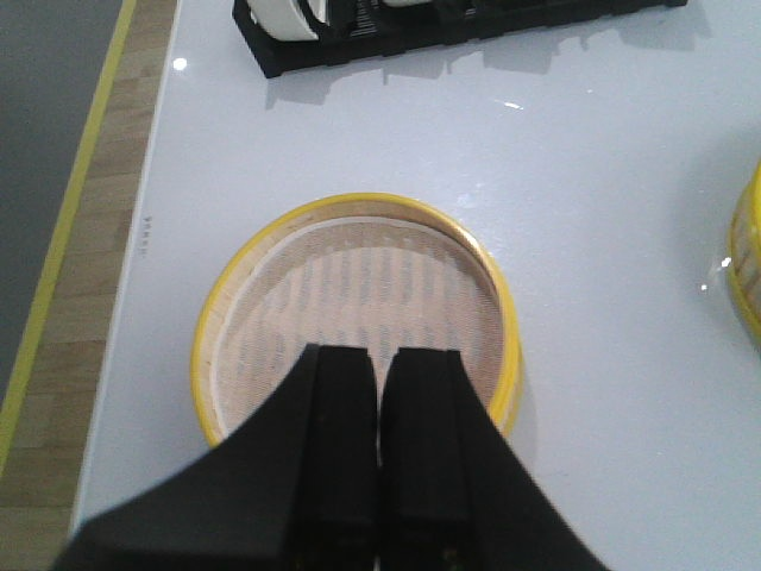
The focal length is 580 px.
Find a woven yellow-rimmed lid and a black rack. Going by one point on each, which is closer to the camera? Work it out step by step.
Woven yellow-rimmed lid: pixel (371, 270), depth ≈ 44.8 cm
Black rack: pixel (369, 30), depth ≈ 57.7 cm
Compare the depths: 44.8 < 57.7
Closer: woven yellow-rimmed lid
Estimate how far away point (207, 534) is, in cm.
6.2
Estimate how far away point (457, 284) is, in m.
0.415
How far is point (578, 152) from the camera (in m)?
0.478
